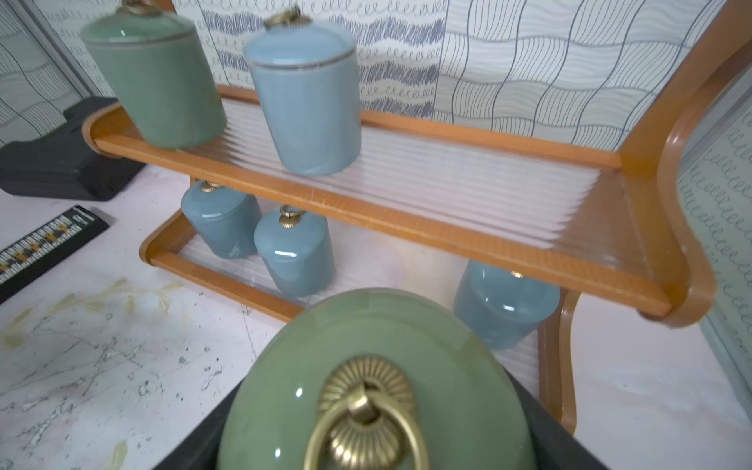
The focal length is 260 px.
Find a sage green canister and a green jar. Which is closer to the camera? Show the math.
Sage green canister: at (142, 43), depth ≈ 19.6 cm
Green jar: at (377, 343), depth ≈ 6.8 cm
Comparison: 6.8 < 19.6
Closer: green jar
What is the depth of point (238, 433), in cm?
6.3
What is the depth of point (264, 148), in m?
0.260
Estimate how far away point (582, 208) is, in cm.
19.7
